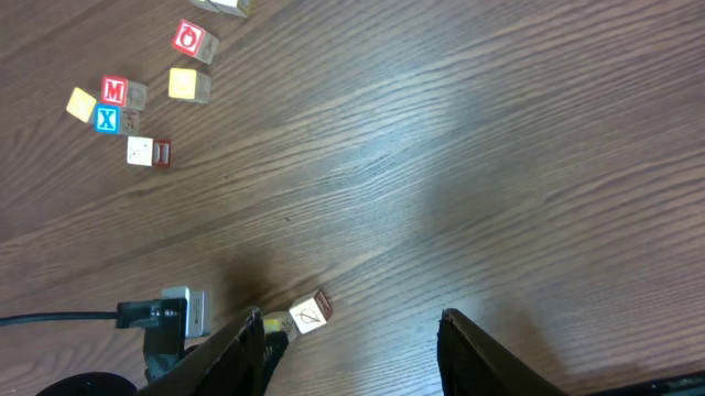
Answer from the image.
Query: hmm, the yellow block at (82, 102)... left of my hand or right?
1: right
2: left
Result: 2
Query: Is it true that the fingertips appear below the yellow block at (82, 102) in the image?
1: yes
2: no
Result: 1
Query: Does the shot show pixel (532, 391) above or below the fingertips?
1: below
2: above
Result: 1
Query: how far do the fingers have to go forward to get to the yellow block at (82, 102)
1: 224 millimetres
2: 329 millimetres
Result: 2
